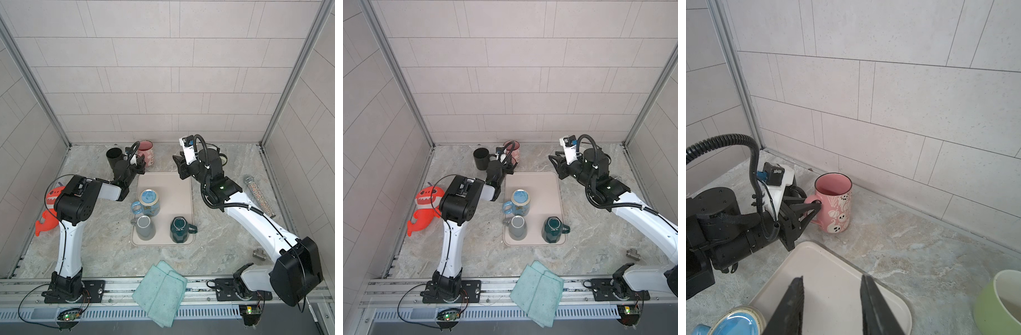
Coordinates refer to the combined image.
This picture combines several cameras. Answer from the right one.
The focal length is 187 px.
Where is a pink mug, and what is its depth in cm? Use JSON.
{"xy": [834, 209], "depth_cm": 41.8}
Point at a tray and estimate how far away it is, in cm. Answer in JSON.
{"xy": [819, 260], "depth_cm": 43.9}
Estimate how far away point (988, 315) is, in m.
0.302
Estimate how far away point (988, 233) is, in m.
0.467
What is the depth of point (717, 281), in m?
0.414
